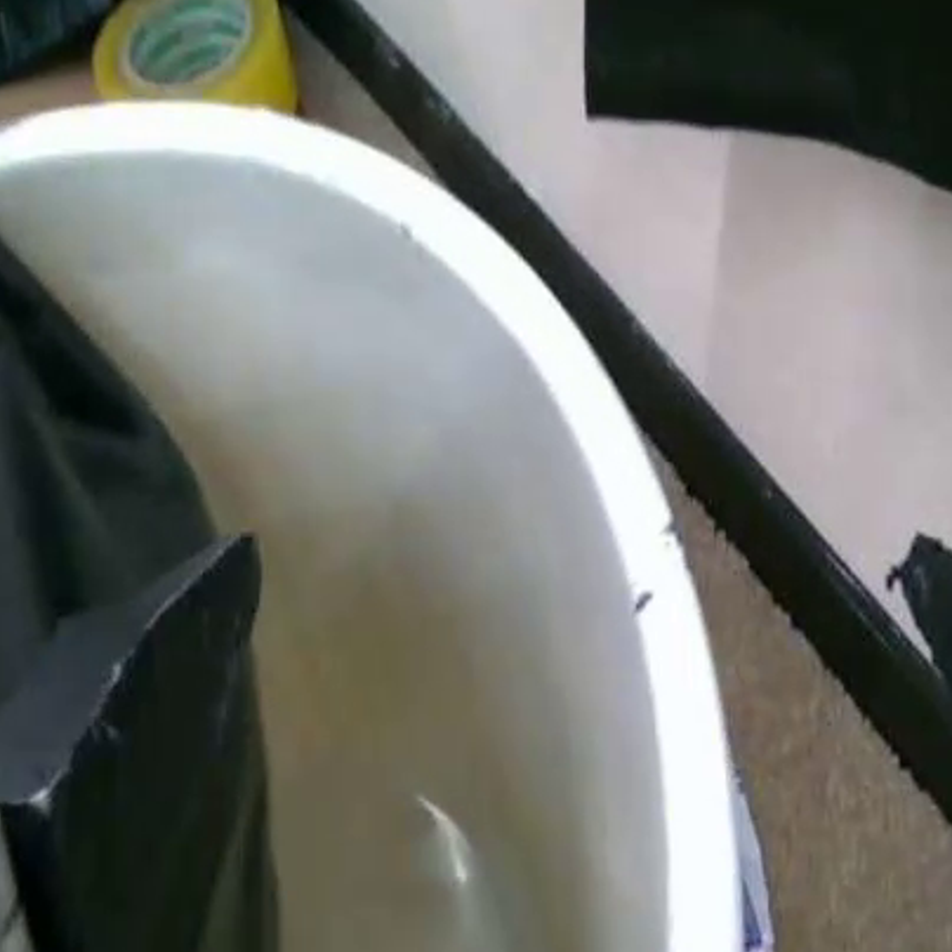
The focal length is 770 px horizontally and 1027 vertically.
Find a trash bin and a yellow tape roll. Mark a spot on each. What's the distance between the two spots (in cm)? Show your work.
Trash bin: at (444, 437), depth ~ 17.1 cm
Yellow tape roll: at (192, 36), depth ~ 49.4 cm
Gap across the image ~ 29.3 cm
Depth gap = 49.4 - 17.1 = 32.3 cm
Distance = sqrt(gap across the image**2 + depth gap**2) = sqrt(29.3**2 + 32.3**2) = 43.6 cm
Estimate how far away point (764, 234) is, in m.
0.30
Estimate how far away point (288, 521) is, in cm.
20.8
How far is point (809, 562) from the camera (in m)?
0.37
